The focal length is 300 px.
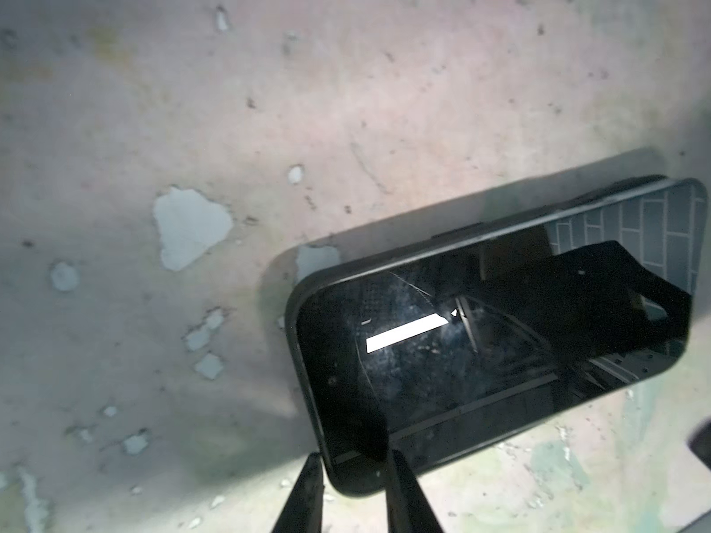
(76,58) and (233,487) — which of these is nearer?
(76,58)

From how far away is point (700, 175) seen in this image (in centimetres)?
12.7

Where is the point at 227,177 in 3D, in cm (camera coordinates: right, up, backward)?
(-3.4, 2.1, -8.0)

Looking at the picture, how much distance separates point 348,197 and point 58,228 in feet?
0.234

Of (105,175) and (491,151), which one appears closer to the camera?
(105,175)

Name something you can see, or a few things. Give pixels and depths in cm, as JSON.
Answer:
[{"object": "table", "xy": [170, 116], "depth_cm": 7.5}, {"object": "phone", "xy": [470, 352], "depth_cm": 9.7}]

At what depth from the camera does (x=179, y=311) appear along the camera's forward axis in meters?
0.081

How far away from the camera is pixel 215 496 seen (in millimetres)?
92

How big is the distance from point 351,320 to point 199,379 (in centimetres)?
4.7

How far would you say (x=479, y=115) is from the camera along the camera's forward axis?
97 mm

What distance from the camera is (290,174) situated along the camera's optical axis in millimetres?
84

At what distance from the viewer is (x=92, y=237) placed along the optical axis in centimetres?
7.4

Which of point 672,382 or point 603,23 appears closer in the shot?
point 603,23

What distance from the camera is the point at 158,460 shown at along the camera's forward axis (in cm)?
8.5

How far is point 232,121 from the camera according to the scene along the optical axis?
3.10 inches

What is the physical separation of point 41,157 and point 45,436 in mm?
67

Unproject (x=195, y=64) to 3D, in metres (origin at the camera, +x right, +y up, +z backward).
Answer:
(-0.038, 0.045, -0.075)

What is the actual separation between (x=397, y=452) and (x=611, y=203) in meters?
0.109
